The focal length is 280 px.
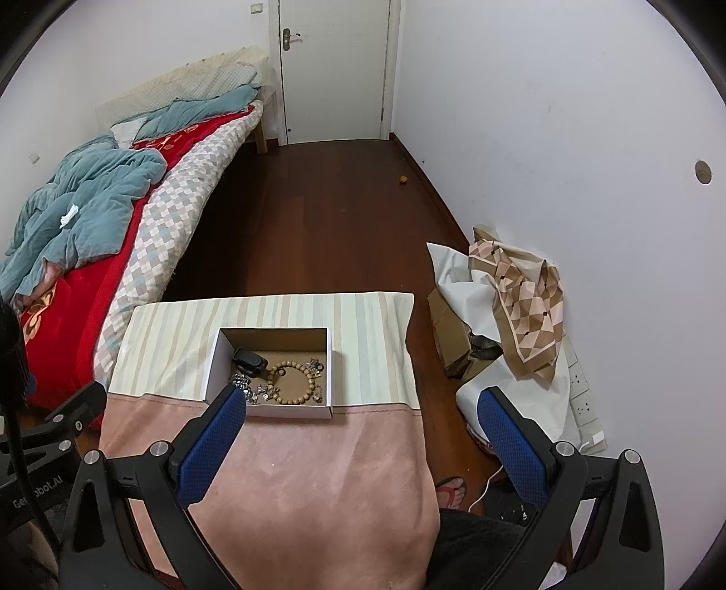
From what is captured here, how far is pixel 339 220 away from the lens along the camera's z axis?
1387 millimetres

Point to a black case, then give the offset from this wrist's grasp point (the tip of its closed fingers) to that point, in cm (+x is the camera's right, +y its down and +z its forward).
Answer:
[250, 361], offset (-16.5, 4.2, 25.7)

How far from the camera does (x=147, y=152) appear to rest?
69.7 cm

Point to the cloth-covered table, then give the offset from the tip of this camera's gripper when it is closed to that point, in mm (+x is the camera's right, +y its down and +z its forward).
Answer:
(318, 463), offset (-62, 186, 226)

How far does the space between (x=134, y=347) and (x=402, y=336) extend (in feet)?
1.835

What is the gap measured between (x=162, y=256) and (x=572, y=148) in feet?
3.689

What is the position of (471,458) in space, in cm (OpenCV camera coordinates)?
(34.6, 46.9, 73.9)

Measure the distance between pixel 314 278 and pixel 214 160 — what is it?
68.4 cm

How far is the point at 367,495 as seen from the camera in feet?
1.082

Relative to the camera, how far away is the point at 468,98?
2.928ft

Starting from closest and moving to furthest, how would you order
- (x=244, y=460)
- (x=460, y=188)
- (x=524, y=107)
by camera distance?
(x=244, y=460) < (x=524, y=107) < (x=460, y=188)

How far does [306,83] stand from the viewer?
5.218 ft

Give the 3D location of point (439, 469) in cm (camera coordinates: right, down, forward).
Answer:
(23.9, 48.8, 72.3)

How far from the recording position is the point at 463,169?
1108mm

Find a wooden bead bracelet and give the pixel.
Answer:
(295, 400)

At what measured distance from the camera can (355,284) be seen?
1138 mm

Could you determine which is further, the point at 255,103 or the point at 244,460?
the point at 255,103

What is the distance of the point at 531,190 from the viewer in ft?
2.333

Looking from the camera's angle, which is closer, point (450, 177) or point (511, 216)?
point (511, 216)

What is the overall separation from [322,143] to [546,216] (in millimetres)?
1968

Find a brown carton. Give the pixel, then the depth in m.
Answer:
(449, 331), 0.839 m

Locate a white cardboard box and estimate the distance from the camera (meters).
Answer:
(213, 363), 0.370 meters
